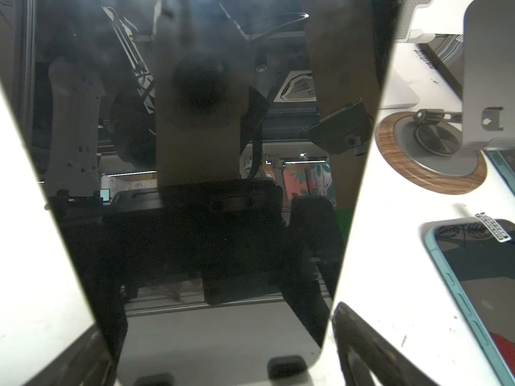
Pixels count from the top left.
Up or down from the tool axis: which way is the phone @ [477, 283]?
Down.
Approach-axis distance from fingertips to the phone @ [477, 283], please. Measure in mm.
36 millimeters.
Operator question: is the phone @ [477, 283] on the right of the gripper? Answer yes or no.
Yes.
